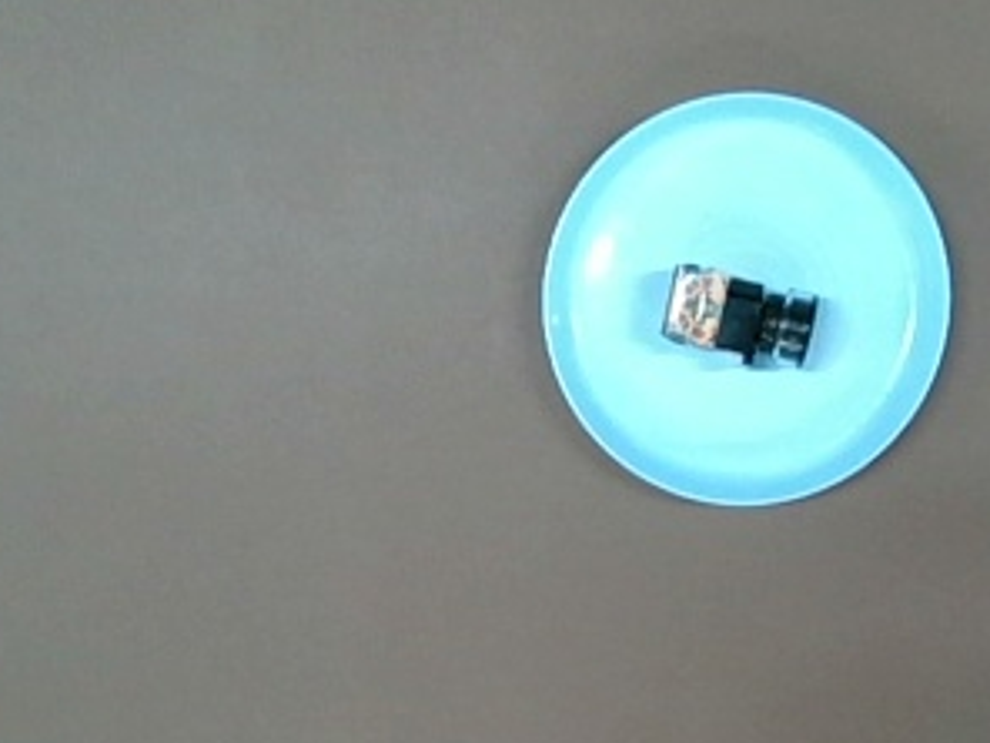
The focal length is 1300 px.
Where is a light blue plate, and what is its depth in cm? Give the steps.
Pixel: (774, 192)
Edges: (745, 95), (745, 503)
Size in pixels = 503 − 95 = 408 px
Actual size ≈ 18.4 cm
Distance from the camera = focal length × actual size ÷ size in pixels = 1300 × 18.4 ÷ 408 = 58.6 cm
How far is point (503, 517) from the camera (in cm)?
63.3
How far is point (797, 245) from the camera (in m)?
0.598
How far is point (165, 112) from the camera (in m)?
0.604
